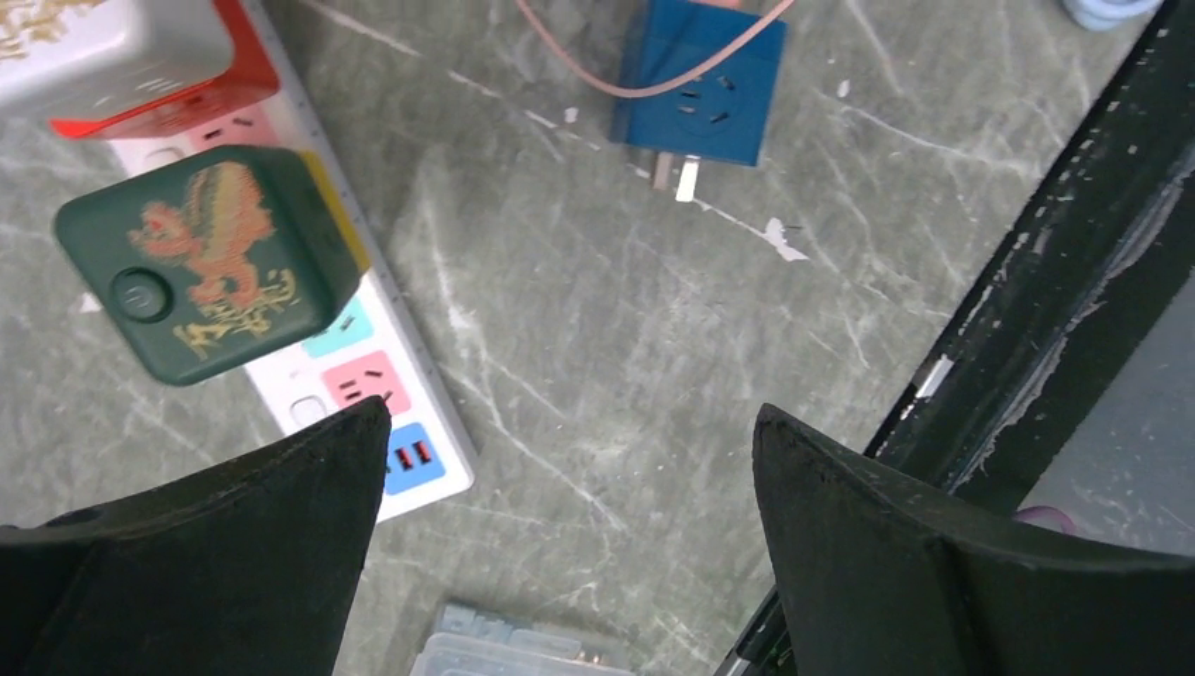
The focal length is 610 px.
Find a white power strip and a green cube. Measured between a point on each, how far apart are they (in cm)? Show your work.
White power strip: pixel (309, 379), depth ≈ 29.8 cm
Green cube: pixel (205, 245), depth ≈ 16.3 cm
Gap across the image ≈ 5.7 cm
Depth gap = 29.8 - 16.3 = 13.5 cm
Straight-line distance = sqrt(gap across the image^2 + depth gap^2) = sqrt(5.7^2 + 13.5^2) = 14.7 cm
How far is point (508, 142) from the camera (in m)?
0.30
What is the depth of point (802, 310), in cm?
35.1
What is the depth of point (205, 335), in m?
0.17
